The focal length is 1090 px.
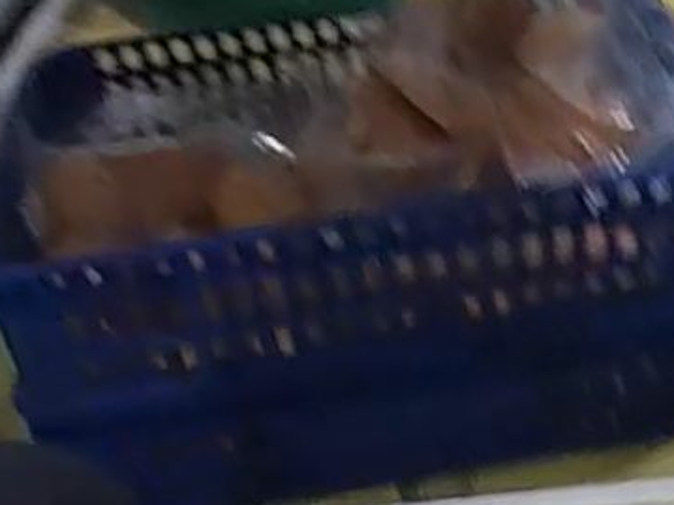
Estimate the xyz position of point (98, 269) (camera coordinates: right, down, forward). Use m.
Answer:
(-0.168, 0.012, 0.795)

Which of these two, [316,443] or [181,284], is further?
[316,443]

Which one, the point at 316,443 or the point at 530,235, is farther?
the point at 316,443

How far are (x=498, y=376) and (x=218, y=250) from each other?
256mm

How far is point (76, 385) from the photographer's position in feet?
2.838

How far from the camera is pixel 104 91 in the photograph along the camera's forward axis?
116.3 cm

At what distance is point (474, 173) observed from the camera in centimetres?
83.9

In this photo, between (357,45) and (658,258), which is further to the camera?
(357,45)

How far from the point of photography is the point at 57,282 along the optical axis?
2.613 ft

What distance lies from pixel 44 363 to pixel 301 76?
413 mm

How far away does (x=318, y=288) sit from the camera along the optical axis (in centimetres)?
82.6

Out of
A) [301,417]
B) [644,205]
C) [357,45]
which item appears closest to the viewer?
[644,205]

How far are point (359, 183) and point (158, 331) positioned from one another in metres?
0.214

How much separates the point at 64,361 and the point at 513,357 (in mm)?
349

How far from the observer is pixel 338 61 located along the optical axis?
3.641ft

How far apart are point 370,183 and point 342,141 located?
4.2 cm

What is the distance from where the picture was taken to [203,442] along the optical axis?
908 millimetres

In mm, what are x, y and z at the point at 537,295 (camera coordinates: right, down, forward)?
(158, 34, 851)

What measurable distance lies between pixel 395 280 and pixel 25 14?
1.508 meters

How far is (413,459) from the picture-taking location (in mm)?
918

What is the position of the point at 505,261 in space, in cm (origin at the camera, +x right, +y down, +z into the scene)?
(12.8, 0.7, 82.4)

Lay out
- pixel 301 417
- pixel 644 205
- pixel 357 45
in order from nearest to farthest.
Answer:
pixel 644 205
pixel 301 417
pixel 357 45

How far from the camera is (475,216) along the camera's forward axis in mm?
831
